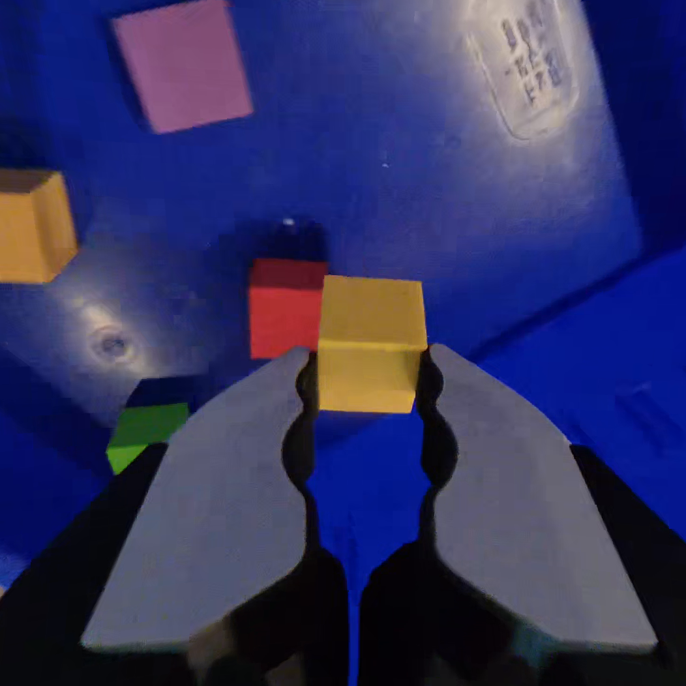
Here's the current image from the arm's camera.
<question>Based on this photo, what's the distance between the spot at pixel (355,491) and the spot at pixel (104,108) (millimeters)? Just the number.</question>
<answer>152</answer>
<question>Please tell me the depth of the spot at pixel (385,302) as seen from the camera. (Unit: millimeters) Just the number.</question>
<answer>131</answer>
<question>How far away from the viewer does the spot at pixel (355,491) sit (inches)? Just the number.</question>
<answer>8.1</answer>
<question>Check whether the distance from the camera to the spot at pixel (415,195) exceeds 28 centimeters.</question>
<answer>No.</answer>
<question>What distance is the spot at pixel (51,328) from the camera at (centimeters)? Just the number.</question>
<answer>19.2</answer>
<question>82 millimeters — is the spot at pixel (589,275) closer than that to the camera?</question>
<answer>No.</answer>
